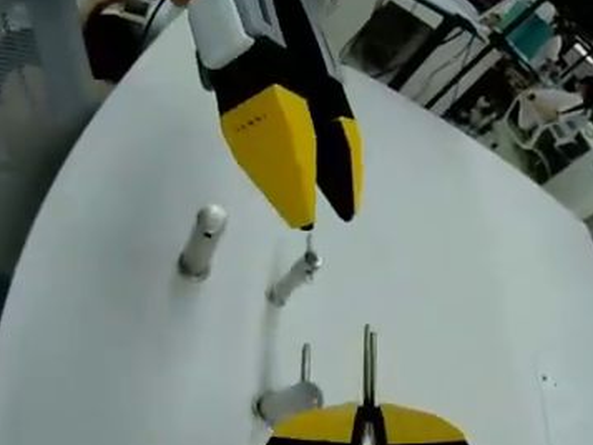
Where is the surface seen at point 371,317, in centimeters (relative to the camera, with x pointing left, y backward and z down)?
(-6.4, -29.5, 8.3)

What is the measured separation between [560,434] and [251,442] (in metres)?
0.418

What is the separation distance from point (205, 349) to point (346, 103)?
0.578 ft

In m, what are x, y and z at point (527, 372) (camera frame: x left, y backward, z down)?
(-0.285, -0.343, 0.189)

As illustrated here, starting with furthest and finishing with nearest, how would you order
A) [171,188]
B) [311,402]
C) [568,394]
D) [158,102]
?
[568,394]
[158,102]
[171,188]
[311,402]

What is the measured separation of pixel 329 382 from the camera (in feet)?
0.804

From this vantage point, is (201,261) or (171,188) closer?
(201,261)

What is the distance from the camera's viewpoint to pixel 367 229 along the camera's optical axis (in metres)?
0.353

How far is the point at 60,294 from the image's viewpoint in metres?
0.196

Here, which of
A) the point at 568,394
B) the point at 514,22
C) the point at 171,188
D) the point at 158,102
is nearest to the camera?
the point at 171,188

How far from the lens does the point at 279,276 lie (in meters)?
0.280

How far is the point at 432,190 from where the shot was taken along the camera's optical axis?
1.488ft

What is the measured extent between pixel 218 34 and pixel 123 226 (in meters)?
0.182

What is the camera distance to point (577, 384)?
0.380 m

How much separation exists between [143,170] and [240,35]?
20.4 cm

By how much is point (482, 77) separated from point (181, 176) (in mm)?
2261

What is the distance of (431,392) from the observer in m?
0.274

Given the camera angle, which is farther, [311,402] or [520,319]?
[520,319]

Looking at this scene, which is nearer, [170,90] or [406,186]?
[170,90]

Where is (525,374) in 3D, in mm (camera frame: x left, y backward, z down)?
(-280, -341, 189)

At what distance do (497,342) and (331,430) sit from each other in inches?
14.06

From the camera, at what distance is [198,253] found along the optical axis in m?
0.220

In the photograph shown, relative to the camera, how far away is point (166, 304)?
228 mm
